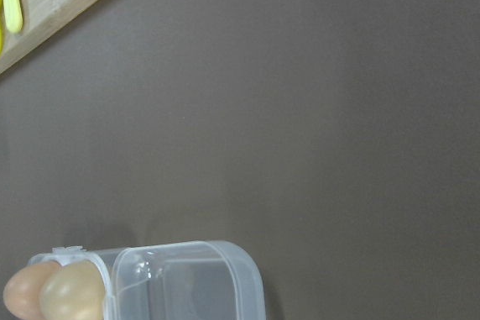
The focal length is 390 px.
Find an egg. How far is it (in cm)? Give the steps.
Location: (23, 286)
Edge pixels: (20, 318), (36, 263)
Size in pixels = sqrt((36 - 20)^2 + (318 - 263)^2) = 57 px
True size: about 3.7 cm
Depth = focal length * true size / size in pixels = 390 * 3.7 / 57 = 25.3 cm
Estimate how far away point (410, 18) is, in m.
0.162
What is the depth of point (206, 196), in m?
0.232
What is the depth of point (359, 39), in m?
0.176
